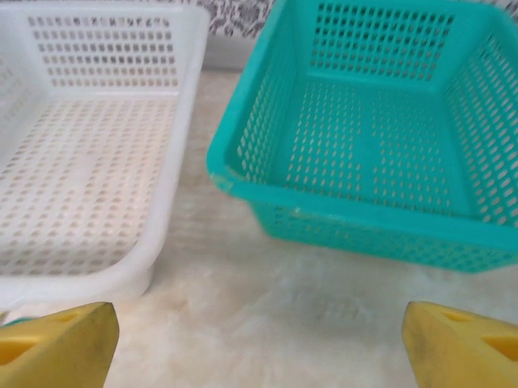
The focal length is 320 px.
If you ran np.flipud on the photo, which side would the white basket at (99, 77) appear on, right or left?
A. right
B. left
B.
After spinning the image half a turn, is the white basket at (99, 77) on the left-hand side?
A. yes
B. no
B.
Is the right half of the image free of the part of the teal basket at (366, 139)?
A. no
B. yes
A.
